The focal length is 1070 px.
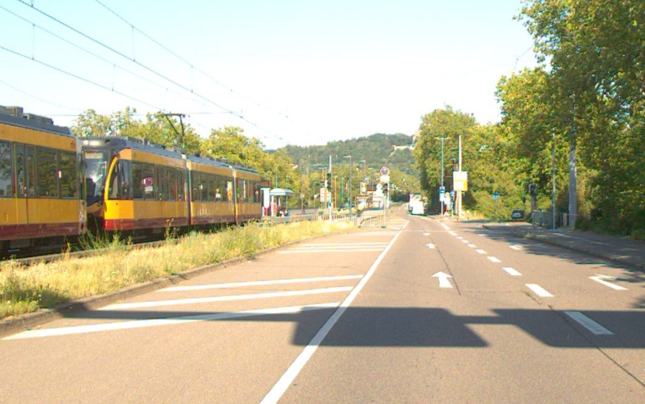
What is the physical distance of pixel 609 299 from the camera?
60.3ft

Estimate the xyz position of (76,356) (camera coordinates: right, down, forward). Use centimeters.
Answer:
(-235, 142, 1064)

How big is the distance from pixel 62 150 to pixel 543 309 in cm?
2006

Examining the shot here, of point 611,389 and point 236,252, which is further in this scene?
point 236,252

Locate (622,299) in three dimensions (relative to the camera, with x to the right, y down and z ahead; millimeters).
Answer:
(5251, 1639, 18222)

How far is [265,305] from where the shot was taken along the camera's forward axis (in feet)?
54.0

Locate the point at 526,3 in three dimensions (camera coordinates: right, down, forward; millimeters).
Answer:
(11059, -10270, 57075)

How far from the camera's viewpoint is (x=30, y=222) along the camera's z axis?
29943 millimetres

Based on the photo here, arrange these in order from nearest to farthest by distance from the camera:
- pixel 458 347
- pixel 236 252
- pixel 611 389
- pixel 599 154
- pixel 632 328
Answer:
1. pixel 611 389
2. pixel 458 347
3. pixel 632 328
4. pixel 236 252
5. pixel 599 154

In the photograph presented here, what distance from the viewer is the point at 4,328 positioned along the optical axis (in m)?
12.5

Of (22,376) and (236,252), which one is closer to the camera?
(22,376)

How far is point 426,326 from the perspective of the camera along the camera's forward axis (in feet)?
44.8

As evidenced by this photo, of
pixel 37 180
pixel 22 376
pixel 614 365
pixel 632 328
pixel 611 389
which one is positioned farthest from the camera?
pixel 37 180

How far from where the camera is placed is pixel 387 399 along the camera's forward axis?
848 cm

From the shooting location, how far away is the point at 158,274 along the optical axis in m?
19.9

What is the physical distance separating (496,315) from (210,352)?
547cm

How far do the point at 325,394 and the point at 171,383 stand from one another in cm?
144

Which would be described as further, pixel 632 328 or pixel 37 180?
pixel 37 180

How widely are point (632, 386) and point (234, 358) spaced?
3948 mm

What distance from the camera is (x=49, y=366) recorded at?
10.1 m

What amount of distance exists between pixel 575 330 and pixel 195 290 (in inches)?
323

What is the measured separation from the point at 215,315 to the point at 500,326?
392 cm

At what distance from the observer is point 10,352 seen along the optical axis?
432 inches
